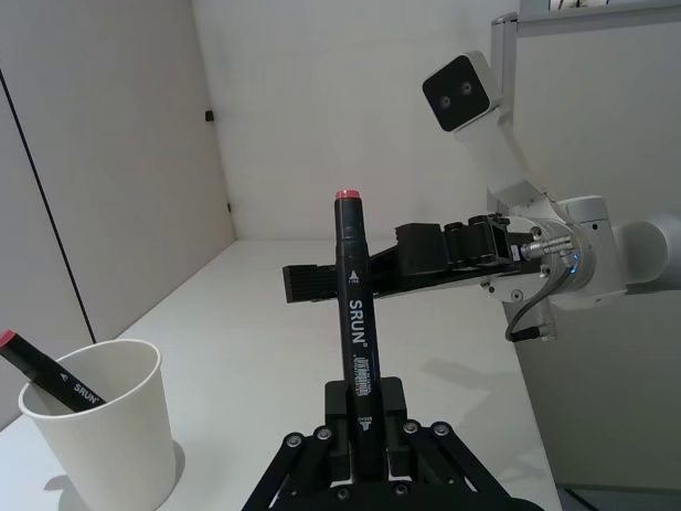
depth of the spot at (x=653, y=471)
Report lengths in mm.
I'd say 887 mm.
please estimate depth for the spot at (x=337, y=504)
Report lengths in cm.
It's roughly 12.2 cm from the lens.
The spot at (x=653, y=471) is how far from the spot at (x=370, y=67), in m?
Estimated: 0.984 m.
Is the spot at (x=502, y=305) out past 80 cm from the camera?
no
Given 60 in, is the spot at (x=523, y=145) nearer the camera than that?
yes
